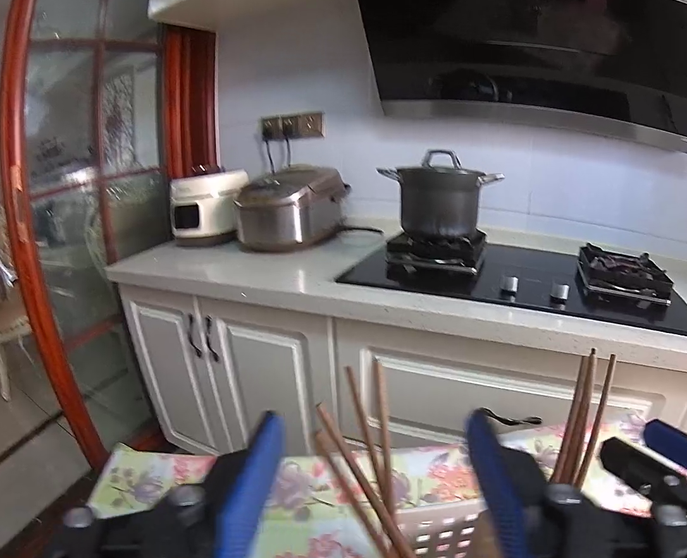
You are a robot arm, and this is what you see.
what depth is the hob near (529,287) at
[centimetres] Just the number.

73.6

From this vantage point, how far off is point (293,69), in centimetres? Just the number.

124.6

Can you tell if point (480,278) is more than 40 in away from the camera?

No.

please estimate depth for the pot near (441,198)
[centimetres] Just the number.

82.5

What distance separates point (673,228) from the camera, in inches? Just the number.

34.2

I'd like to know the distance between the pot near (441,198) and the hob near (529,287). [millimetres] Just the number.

269

